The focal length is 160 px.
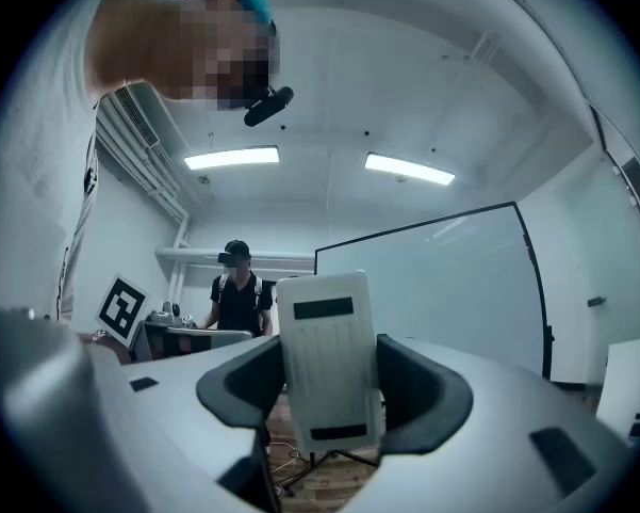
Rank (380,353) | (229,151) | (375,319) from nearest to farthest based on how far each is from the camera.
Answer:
(380,353)
(375,319)
(229,151)

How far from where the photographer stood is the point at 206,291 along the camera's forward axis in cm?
253.5

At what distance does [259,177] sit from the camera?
8.157 ft

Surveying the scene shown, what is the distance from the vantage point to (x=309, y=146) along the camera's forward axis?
79.07 inches

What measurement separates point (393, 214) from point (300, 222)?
190.7cm

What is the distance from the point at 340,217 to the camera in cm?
302.5

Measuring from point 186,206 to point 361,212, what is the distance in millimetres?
3455

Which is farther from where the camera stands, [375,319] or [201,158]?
[201,158]

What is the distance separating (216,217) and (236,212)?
43.3 centimetres

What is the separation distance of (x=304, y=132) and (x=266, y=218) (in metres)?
1.618

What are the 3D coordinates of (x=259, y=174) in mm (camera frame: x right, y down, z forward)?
(-1010, -1351, 2429)

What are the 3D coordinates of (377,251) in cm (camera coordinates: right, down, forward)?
(31.5, -3.0, 84.9)

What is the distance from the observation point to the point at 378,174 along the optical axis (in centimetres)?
235.6

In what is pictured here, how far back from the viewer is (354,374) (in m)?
0.076

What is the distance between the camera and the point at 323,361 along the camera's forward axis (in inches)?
3.08

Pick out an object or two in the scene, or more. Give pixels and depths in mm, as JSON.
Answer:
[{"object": "white rectangular eraser", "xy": [330, 356], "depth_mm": 78}]

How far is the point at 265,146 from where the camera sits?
4.993ft

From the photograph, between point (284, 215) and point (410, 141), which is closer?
point (410, 141)
